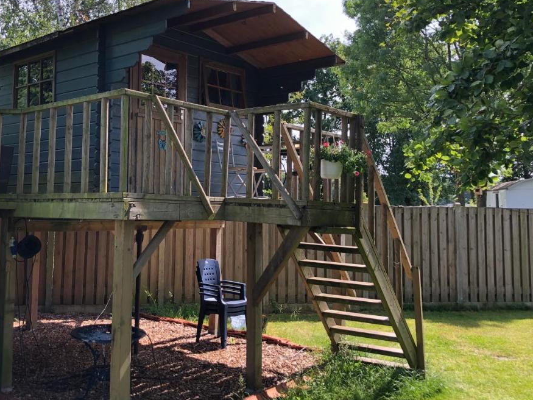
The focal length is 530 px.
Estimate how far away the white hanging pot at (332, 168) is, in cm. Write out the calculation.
Edge pixels: (320, 169), (342, 169)
Real span ≈ 22.4 cm
Span in pixels = 342 − 320 = 22 px
Distance = focal length × real span ÷ span in pixels = 530 × 22.4 ÷ 22 = 539.6 cm
